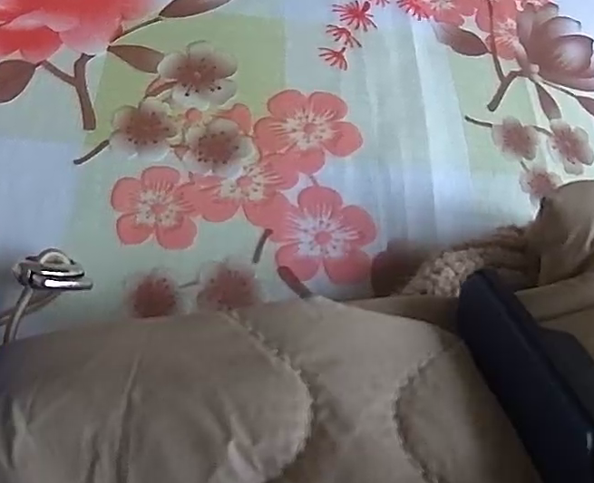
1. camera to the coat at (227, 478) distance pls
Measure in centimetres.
8.4 centimetres
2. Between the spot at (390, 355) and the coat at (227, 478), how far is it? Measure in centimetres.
3.7 centimetres
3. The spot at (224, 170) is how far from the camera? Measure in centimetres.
15.0 centimetres
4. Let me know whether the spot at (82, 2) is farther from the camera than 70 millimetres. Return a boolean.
true
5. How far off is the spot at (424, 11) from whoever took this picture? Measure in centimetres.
18.9 centimetres
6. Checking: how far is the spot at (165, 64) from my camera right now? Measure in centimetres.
16.1 centimetres
